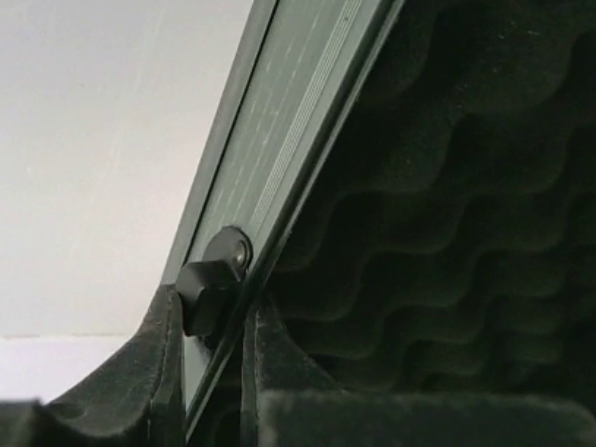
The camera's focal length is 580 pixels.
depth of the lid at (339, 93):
114 mm
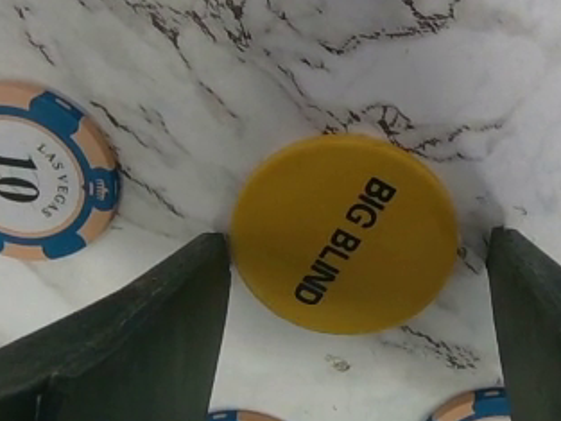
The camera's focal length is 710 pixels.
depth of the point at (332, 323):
154 mm
